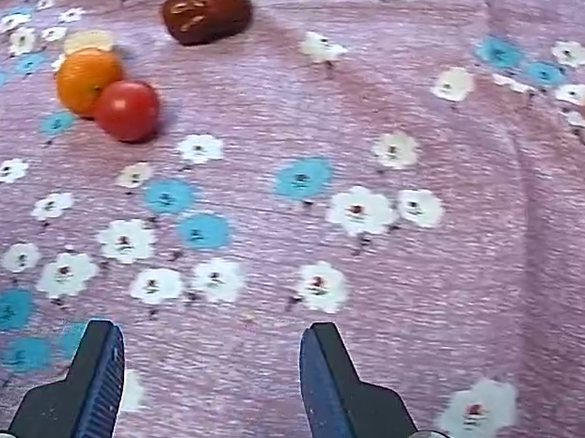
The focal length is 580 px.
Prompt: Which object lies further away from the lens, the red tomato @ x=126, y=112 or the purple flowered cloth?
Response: the red tomato

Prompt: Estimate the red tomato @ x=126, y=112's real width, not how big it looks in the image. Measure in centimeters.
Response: roughly 3.3 cm

